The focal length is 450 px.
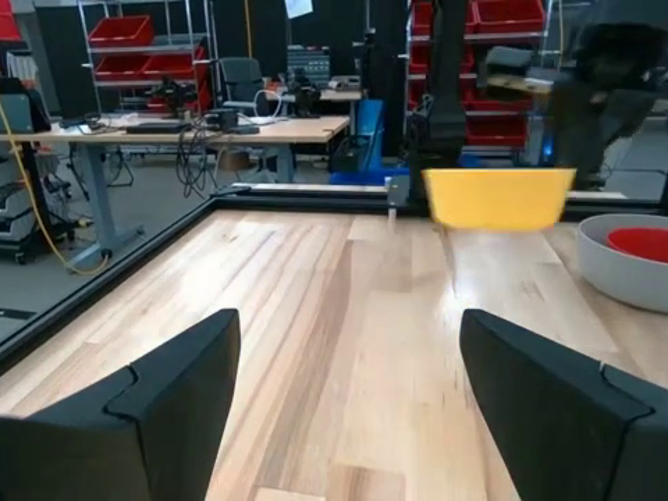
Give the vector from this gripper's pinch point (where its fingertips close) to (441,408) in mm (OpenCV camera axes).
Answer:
(73, 94, 218)

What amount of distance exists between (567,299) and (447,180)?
0.216 m

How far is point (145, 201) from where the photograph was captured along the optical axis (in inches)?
127.36

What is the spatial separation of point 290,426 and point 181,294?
0.750 ft

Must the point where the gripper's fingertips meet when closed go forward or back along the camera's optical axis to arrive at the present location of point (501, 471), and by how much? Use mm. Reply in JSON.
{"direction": "forward", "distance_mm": 168}

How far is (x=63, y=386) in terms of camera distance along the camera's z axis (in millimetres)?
335

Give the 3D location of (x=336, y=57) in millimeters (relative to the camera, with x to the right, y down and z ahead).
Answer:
(13, -1727, 4047)

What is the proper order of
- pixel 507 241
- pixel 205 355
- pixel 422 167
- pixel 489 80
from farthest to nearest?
1. pixel 422 167
2. pixel 507 241
3. pixel 489 80
4. pixel 205 355

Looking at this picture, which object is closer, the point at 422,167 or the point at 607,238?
the point at 607,238

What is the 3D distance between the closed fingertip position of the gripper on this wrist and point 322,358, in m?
0.278

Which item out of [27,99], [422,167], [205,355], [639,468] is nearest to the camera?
[639,468]

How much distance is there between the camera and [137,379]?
0.069m

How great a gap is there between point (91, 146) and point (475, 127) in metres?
2.954

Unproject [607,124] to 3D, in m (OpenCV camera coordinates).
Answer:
(0.213, -0.098, 0.361)

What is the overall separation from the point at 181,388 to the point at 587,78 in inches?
15.70

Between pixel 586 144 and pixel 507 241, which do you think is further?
pixel 507 241

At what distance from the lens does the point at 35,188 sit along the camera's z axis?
7.949 feet

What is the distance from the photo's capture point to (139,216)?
9.552ft

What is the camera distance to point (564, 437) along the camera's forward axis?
71 millimetres

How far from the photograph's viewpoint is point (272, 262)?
0.559 metres

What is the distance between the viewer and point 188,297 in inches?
18.54

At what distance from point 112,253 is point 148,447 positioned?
2.726 meters

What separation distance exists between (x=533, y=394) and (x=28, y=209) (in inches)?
117.19

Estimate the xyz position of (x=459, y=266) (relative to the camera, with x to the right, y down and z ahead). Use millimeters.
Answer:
(152, 20, 555)

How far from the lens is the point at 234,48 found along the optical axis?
4126 mm

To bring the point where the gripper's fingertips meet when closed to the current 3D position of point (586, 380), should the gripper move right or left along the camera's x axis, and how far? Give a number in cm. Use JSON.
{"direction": "right", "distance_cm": 3.4}

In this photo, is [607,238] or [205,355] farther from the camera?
[607,238]
